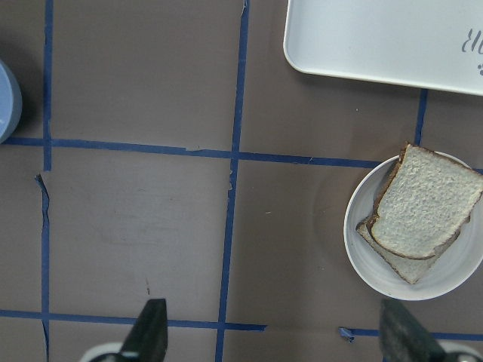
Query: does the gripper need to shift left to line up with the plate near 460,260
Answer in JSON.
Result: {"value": false}
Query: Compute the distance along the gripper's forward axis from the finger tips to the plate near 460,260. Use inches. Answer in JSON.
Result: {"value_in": 12.5}
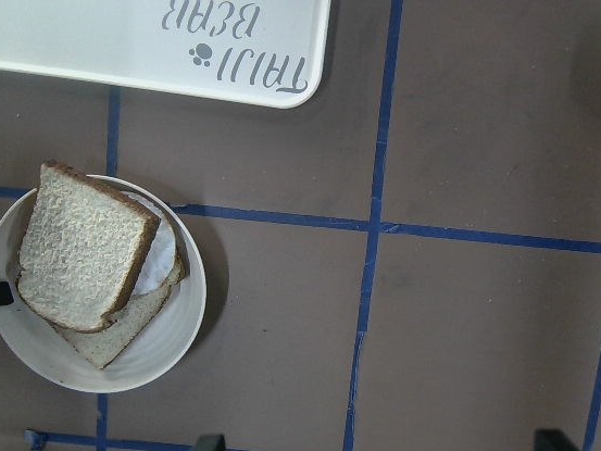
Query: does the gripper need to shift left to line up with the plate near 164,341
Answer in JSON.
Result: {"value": true}
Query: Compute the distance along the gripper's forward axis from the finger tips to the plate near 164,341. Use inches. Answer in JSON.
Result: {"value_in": 12.5}
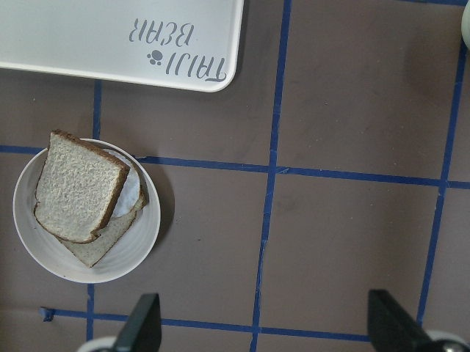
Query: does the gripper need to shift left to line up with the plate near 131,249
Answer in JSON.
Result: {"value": true}
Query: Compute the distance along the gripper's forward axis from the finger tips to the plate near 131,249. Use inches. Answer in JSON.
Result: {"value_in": 12.6}
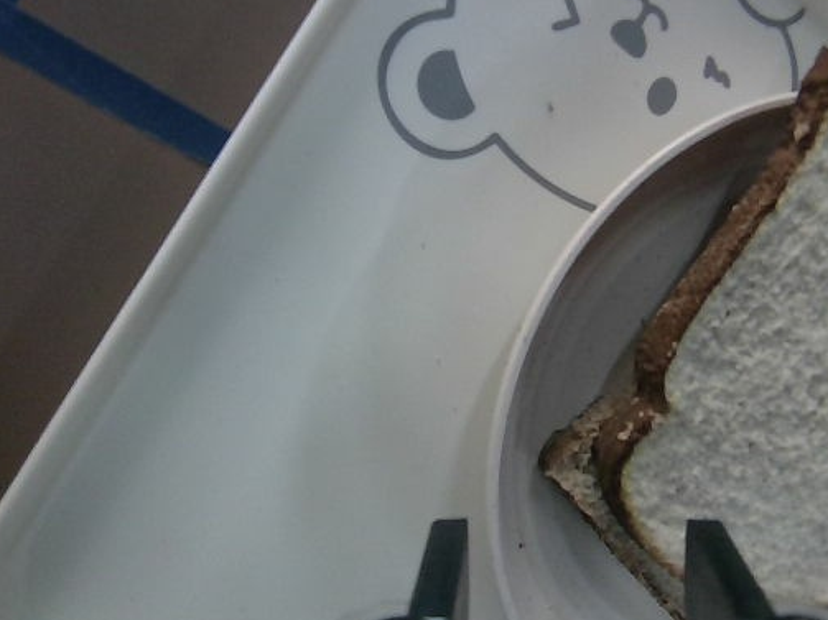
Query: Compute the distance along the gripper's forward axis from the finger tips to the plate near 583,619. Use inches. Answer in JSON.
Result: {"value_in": 2.3}
